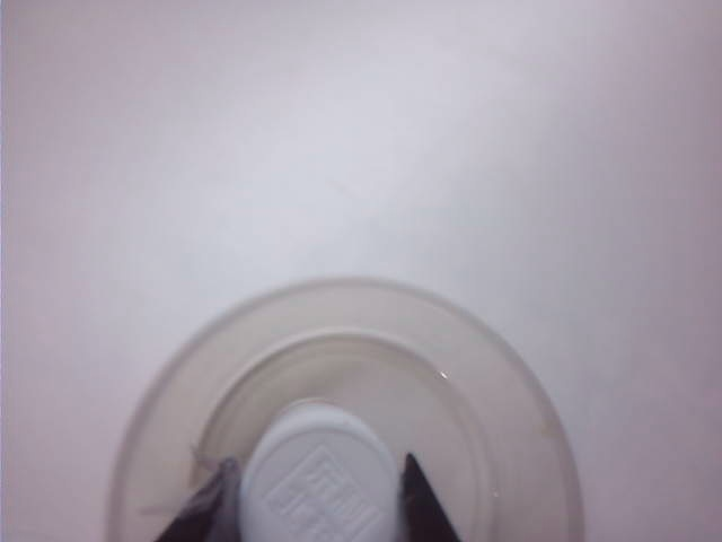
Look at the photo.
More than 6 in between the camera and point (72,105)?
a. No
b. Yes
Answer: b. Yes
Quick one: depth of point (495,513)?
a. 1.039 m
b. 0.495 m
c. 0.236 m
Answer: c. 0.236 m
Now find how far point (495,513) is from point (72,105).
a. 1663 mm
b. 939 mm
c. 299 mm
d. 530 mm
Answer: c. 299 mm
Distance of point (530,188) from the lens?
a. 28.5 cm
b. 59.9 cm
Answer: a. 28.5 cm
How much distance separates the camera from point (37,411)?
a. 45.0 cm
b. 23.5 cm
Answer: b. 23.5 cm
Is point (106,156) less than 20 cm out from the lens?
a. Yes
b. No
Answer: b. No
